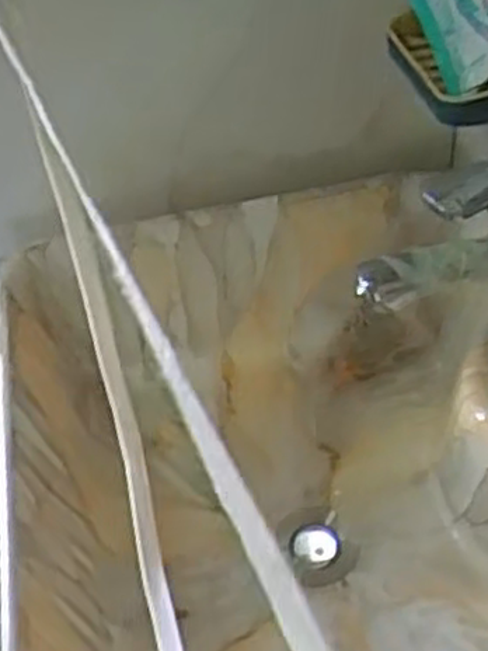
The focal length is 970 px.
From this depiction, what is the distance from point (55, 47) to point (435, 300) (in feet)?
1.15

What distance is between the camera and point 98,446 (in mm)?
742

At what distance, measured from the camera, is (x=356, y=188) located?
76.8 cm

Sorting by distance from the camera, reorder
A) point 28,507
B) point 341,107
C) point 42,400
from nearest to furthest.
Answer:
point 28,507 < point 42,400 < point 341,107

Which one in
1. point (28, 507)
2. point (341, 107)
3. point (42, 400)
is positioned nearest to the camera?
point (28, 507)

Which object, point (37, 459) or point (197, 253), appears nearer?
point (37, 459)

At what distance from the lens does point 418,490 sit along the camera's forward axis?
679 mm

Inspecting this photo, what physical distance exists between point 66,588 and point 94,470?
0.13 meters

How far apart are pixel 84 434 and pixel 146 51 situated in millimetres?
284

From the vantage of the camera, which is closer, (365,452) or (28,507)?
(28,507)

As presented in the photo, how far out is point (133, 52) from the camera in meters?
0.70

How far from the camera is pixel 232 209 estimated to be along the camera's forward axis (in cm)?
76.1

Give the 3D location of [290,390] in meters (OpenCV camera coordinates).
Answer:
(0.037, 0.050, 0.760)

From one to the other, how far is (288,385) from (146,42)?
28.1 cm

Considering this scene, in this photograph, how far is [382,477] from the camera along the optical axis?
69.2 centimetres

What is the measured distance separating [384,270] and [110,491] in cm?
30.3

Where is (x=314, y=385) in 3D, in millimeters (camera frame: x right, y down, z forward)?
(56, 46, 766)

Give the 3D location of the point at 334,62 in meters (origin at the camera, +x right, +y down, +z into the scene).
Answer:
(0.069, -0.203, 0.729)

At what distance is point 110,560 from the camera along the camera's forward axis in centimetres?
65.9

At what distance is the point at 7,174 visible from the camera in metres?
0.73

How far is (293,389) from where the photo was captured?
2.498 feet

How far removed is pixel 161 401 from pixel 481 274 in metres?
0.33
